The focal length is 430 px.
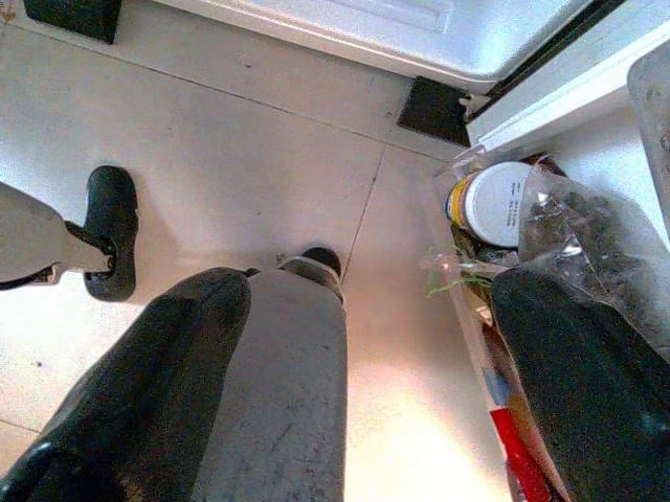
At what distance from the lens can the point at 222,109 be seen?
0.590 m

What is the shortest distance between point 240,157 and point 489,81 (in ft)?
1.113

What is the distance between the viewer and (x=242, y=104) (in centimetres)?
58.8

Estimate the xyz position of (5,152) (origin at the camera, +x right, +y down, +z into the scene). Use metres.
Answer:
(-0.474, -0.140, 0.607)

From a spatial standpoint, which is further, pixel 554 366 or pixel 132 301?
pixel 132 301

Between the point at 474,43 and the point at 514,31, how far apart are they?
0.060 metres

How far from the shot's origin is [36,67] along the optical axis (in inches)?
23.32

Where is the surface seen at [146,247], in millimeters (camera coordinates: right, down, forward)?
(-276, -2, 617)

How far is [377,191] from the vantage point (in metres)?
0.608

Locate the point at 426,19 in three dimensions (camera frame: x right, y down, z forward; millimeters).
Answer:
(105, -263, 480)

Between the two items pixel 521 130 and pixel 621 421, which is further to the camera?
pixel 521 130

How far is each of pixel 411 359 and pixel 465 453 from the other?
0.544 feet

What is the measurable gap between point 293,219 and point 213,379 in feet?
1.755

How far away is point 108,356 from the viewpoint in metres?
0.066

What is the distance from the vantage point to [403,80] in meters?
0.573

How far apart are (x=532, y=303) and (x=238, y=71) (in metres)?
0.586

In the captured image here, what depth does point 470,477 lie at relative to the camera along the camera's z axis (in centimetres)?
63.6

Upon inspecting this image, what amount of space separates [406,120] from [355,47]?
0.376 feet

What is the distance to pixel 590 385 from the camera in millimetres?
68

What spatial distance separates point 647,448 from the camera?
0.059 metres

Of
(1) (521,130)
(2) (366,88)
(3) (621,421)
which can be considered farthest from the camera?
(2) (366,88)

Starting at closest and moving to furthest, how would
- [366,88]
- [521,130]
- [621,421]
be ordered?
[621,421]
[521,130]
[366,88]

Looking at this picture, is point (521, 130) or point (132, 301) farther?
point (132, 301)
